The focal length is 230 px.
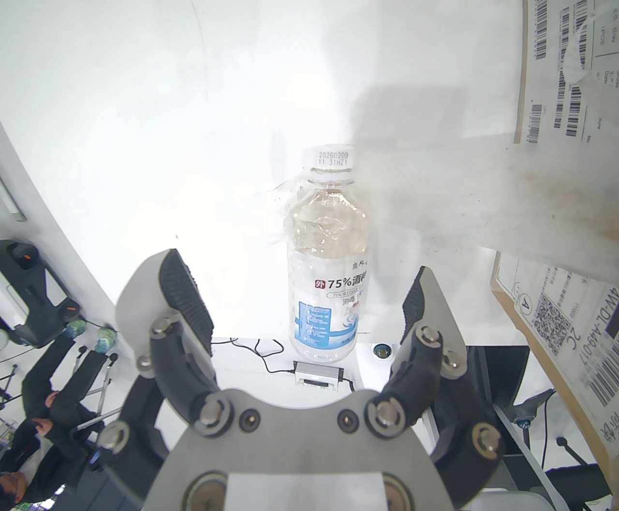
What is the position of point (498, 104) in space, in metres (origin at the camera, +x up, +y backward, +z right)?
(0.099, -0.138, 0.128)

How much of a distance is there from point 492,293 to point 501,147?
0.432 ft

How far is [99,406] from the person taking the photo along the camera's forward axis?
5.190 feet

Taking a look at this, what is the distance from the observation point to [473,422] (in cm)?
6.4

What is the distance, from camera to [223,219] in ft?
0.738

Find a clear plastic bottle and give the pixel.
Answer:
(326, 270)

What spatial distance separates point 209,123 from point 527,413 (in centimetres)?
112.3

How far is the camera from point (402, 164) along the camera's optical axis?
0.554 feet

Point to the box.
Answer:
(556, 301)

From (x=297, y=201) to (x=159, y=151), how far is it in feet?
0.436

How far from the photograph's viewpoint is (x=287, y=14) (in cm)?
13.6

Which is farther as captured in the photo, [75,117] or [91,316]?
[91,316]

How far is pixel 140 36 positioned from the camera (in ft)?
0.514

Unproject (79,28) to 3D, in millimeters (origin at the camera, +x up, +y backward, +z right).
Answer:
(186, -159, -180)

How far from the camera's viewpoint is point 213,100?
17.2cm

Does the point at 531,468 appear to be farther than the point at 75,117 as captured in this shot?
Yes

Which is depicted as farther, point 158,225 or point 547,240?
point 158,225

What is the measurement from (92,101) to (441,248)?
1.100 feet

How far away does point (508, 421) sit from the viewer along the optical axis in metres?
0.630
